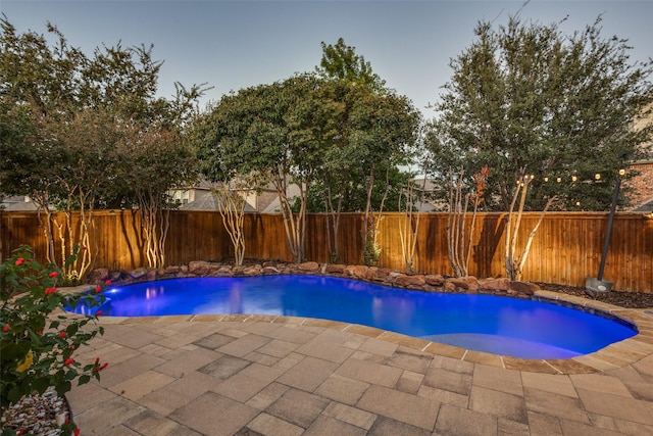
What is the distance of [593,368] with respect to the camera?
117 inches

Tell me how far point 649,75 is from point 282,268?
1025 cm

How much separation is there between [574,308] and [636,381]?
9.50 feet

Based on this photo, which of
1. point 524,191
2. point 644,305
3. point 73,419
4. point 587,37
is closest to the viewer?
point 73,419

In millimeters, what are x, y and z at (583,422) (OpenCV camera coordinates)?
(1693, 1347, 2139)

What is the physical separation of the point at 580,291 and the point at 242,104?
824cm

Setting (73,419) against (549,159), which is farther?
(549,159)

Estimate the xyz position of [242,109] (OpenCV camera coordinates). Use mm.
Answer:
(-2075, -2666, 7988)

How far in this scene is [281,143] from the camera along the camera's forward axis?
8086mm

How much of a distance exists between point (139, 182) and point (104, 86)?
169 inches

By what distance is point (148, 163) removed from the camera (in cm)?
725

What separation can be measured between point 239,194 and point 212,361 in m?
6.59

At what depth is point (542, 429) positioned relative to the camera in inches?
81.0

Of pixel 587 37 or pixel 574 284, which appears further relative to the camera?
pixel 587 37

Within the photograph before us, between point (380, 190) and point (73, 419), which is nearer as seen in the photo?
point (73, 419)

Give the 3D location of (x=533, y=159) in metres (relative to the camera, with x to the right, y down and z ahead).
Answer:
(5.17, -1.45, 8.10)

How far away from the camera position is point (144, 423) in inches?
82.8

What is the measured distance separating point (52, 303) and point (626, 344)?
5.05 m

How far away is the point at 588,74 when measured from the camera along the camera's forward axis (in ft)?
26.7

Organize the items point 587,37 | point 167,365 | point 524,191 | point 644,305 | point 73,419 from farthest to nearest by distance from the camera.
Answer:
1. point 587,37
2. point 524,191
3. point 644,305
4. point 167,365
5. point 73,419

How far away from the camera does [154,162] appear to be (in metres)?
7.29

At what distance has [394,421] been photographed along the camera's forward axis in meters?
2.13

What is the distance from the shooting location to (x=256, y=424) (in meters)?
2.10
